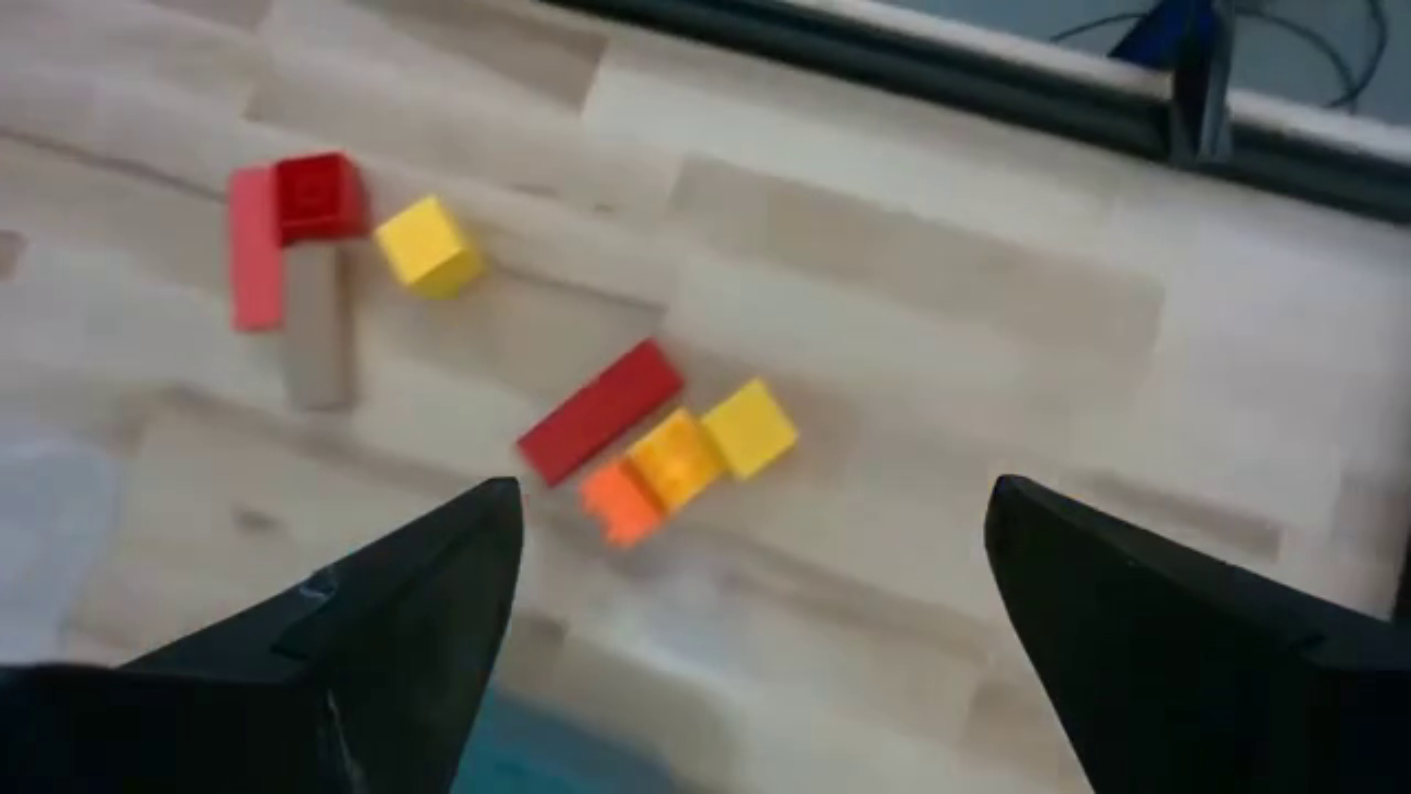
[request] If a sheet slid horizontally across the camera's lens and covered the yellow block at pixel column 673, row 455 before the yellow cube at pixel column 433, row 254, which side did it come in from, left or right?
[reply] Right.
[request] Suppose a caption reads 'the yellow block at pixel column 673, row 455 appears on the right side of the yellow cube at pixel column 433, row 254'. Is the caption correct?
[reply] Yes.
